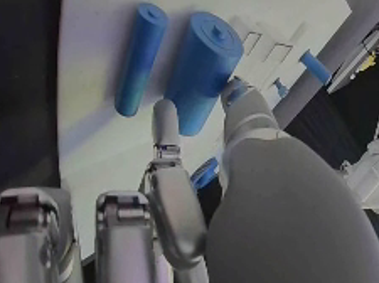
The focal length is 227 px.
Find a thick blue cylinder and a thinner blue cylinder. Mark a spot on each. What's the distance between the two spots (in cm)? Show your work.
Thick blue cylinder: at (201, 68), depth ≈ 11.0 cm
Thinner blue cylinder: at (140, 56), depth ≈ 9.2 cm
Gap across the image ≈ 2.6 cm
Depth gap = 11.0 − 9.2 = 1.8 cm
Distance = √(gap across the image² + depth gap²) = √(2.6² + 1.8²) = 3.2 cm
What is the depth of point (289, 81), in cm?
32.8
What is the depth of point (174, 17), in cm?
10.5
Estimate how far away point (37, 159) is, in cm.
10.9
